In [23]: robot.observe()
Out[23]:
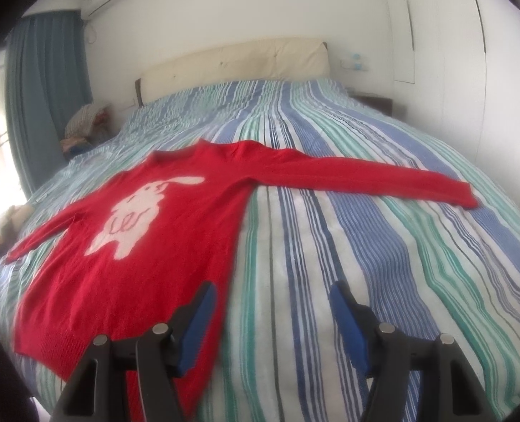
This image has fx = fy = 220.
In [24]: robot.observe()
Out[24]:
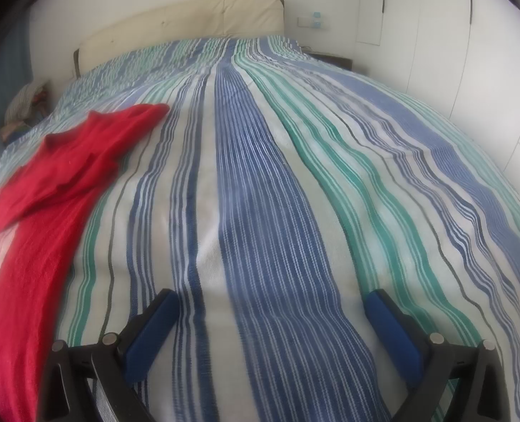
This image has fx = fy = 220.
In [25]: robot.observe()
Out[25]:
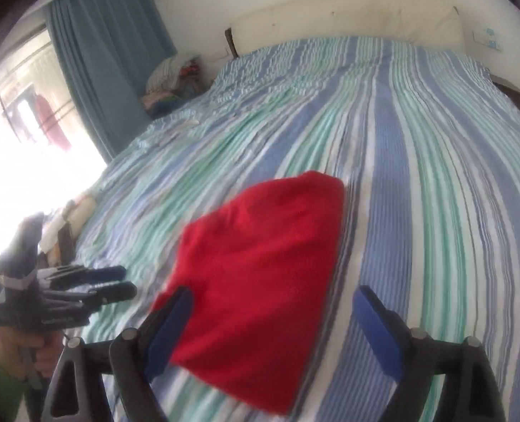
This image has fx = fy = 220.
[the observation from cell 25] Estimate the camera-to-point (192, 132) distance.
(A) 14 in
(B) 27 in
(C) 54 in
B
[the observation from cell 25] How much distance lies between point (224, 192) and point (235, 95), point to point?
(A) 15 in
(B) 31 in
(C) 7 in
B
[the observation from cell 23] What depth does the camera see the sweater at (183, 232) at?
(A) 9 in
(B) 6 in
A
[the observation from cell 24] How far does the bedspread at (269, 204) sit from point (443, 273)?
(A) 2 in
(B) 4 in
B
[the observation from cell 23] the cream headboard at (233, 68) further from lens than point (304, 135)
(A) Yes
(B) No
A
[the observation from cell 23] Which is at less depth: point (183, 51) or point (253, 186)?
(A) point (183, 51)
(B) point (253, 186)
B
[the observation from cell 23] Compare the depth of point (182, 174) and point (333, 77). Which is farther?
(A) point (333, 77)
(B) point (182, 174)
A
